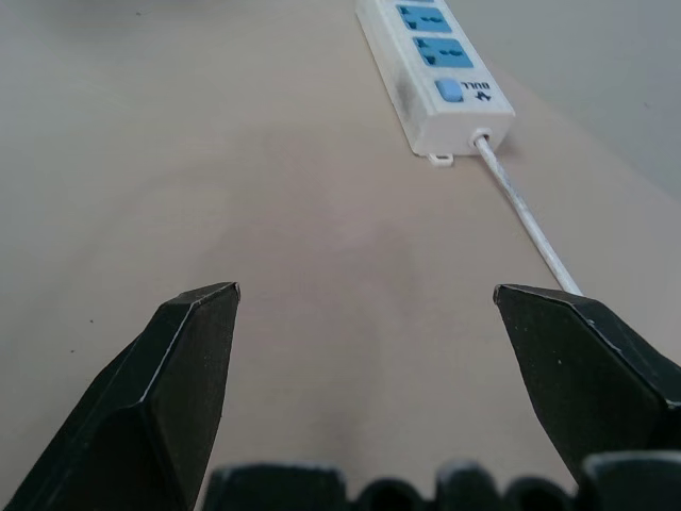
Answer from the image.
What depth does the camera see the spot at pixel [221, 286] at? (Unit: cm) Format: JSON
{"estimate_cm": 9.9}
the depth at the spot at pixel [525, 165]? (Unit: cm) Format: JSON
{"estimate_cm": 28.5}
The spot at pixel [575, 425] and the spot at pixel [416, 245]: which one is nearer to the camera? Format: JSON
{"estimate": "spot at pixel [575, 425]"}
